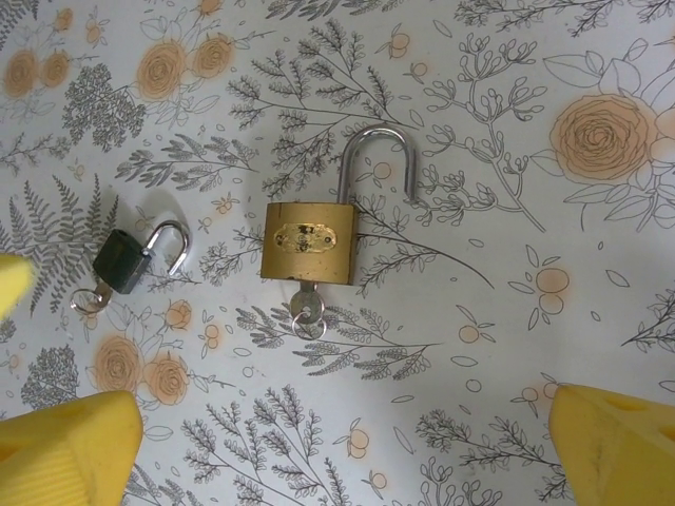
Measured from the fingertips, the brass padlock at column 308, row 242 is 11.5 cm away.
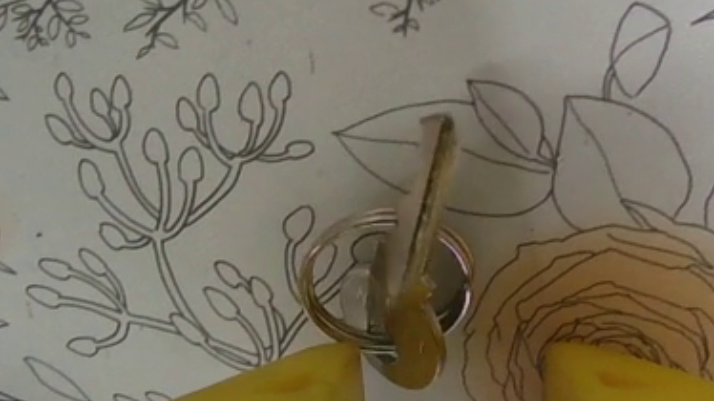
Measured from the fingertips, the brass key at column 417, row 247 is 1.8 cm away.
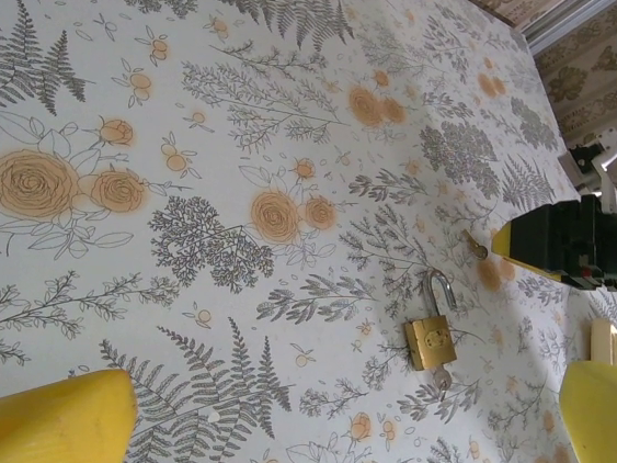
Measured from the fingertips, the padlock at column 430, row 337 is 27.0 cm away.
